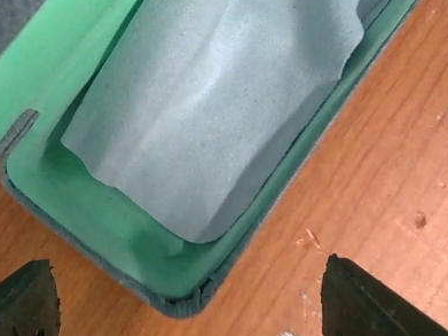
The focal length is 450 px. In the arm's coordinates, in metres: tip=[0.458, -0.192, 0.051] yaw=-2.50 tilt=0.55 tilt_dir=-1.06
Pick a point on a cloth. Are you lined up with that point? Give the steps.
Cloth: at (243, 42)
Where the gripper would land: (179, 261)
Gap right in the image ≈ 0.020 m
Gap up in the image ≈ 0.064 m
Image right, in the arm's axes = (cos(yaw), sin(yaw)) = (cos(-2.50), sin(-2.50)) = (-0.801, -0.598)
Image up, in the arm's axes = (-sin(yaw), cos(yaw)) = (0.598, -0.801)
Move = gap right * image right + gap up * image up = 0.020 * (-0.801, -0.598) + 0.064 * (0.598, -0.801) = (0.022, -0.063) m
New position = tip + move = (0.458, -0.192) + (0.022, -0.063) = (0.480, -0.255) m
Length of the move = sqrt(0.022^2 + (-0.063)^2) = 0.067 m
Lined up (within 0.02 m)? 0.067 >= 0.02, so no
